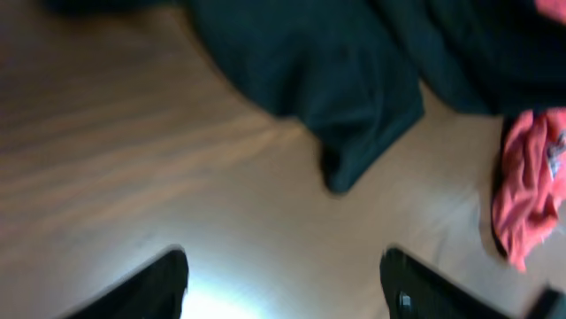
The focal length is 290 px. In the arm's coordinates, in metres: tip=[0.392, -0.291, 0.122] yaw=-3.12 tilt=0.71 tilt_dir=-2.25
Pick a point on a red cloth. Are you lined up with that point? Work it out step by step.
Red cloth: at (531, 194)
Going straight down, the gripper lands at: (198, 216)
Error right in the image ≈ 0.394 m
Error up in the image ≈ 0.010 m
Image right, in the arm's axes = (cos(yaw), sin(yaw)) = (cos(-3.12), sin(-3.12)) = (-1.000, -0.022)
Image up, in the arm's axes = (-sin(yaw), cos(yaw)) = (0.022, -1.000)
Move = error right · image right + error up · image up = 0.394 · (-1.000, -0.022) + 0.010 · (0.022, -1.000) = (-0.394, -0.019) m
Goal = tip + move = (0.392, -0.291) + (-0.394, -0.019) = (-0.002, -0.310) m
Distance to move = √((-0.394)² + (-0.019)²) = 0.394 m
Lined up (within 0.02 m)? 0.394 ≥ 0.02, so no
